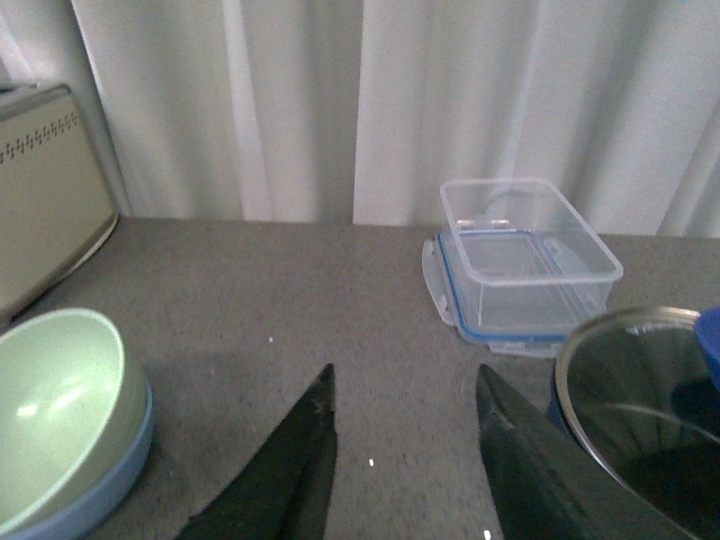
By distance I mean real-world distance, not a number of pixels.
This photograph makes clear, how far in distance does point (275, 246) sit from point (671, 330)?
0.410 meters

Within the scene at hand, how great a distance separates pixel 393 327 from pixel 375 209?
207mm

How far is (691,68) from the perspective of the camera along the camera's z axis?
44.6cm

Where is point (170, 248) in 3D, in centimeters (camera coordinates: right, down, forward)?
(-23.5, -3.4, 55.2)

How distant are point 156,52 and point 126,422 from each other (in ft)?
1.356

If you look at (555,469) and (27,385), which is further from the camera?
(27,385)

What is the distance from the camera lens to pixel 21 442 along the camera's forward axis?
28.8cm

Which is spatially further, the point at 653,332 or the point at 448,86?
the point at 448,86

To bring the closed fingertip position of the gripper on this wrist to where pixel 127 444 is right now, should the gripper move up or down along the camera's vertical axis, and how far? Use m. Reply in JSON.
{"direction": "down", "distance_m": 0.073}

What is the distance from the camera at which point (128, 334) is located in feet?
1.377

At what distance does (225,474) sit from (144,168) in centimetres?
41.7

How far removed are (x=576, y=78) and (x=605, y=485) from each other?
50.5 centimetres

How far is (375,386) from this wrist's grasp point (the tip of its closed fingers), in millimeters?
268

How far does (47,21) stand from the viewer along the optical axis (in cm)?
46.5

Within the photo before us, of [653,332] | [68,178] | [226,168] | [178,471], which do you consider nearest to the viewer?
[653,332]

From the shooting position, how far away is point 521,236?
0.548 metres

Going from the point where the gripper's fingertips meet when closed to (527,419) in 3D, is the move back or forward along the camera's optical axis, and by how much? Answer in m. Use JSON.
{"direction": "back", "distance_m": 0.021}

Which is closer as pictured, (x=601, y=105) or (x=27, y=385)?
(x=27, y=385)

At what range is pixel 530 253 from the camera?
20.37 inches

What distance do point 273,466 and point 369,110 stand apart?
484 millimetres

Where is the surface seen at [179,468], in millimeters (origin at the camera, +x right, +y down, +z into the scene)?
(-124, 132, 303)

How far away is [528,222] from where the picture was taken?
1.812ft

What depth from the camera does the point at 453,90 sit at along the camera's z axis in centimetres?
50.2

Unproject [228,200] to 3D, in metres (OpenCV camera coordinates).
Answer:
(-0.176, -0.100, 0.599)

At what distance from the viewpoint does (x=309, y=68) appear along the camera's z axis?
1.606 ft

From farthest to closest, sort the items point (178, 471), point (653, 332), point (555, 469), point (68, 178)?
point (68, 178) → point (178, 471) → point (653, 332) → point (555, 469)

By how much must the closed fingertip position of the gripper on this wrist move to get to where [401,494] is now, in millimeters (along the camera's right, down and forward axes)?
(18, 117, 184)
